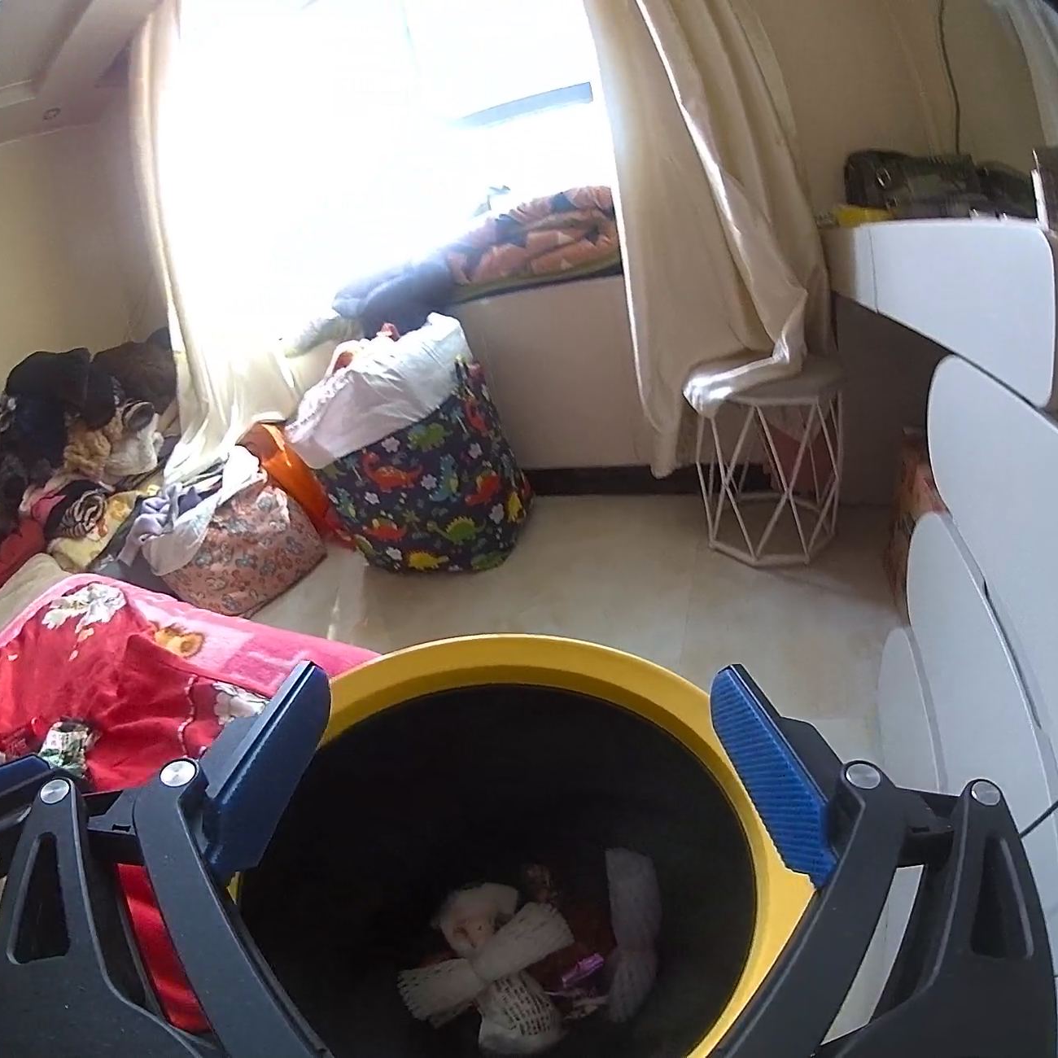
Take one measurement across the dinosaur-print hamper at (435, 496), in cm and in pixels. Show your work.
True size ≈ 49.1 cm
Edges: (363, 553), (506, 441)
Apparent size = √((506 - 363)² + (553 - 441)²) = 182 px
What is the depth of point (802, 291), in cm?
76.3
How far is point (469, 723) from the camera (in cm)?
26.2
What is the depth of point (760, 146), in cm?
67.5
